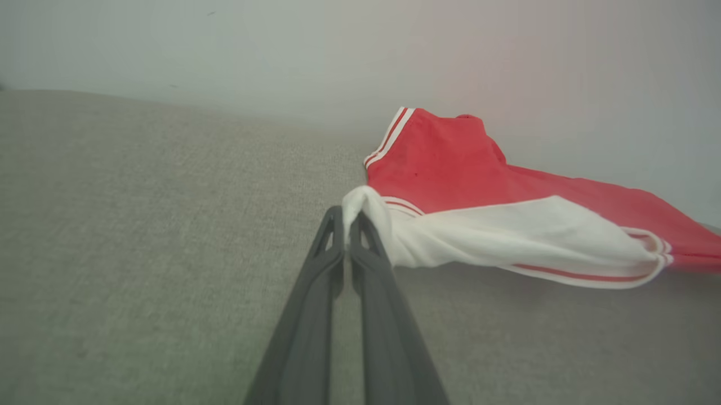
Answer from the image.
- Can you see whether the point at <168, 16> or the point at <121, 76> is farther from the camera?
- The point at <121, 76>
- The point at <646, 66> to the pale wall at <281, 50>, how far in mm?
- Roughly 517 millimetres
- what is distance of the pale wall at <281, 50> to the camera
In mm, please.
- Roughly 369 millimetres
